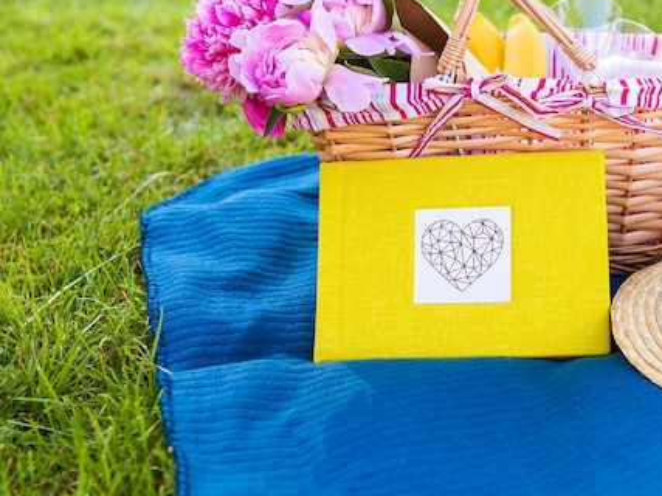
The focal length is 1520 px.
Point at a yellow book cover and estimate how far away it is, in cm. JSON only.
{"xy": [462, 256], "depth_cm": 140.5}
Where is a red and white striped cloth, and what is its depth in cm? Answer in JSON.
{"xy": [546, 95], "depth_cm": 136.9}
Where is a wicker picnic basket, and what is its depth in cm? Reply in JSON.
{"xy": [557, 120], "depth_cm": 140.4}
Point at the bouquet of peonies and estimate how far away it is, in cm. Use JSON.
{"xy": [301, 17], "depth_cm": 133.7}
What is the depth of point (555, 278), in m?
1.405
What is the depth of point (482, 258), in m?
1.405
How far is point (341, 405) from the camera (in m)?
1.322
